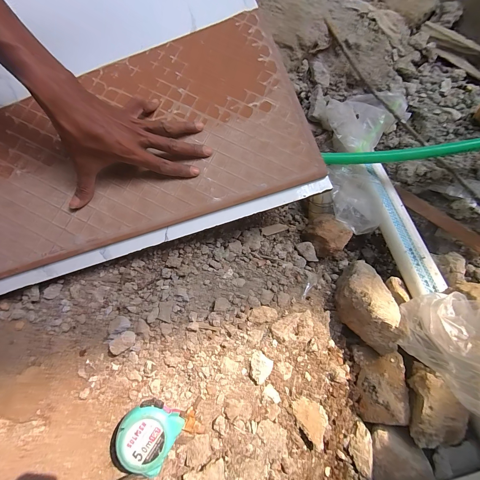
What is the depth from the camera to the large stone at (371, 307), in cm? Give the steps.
Edge pixels: (343, 270), (396, 350)
Real size across the view: about 15.3 cm
Size in the image = sqrt((396 - 343)^2 + (350 - 270)^2) = 96 px
Focal length: about 250 px
Distance from the camera = focal length * real size / size in the image = 250 * 15.3 / 96 = 39.8 cm
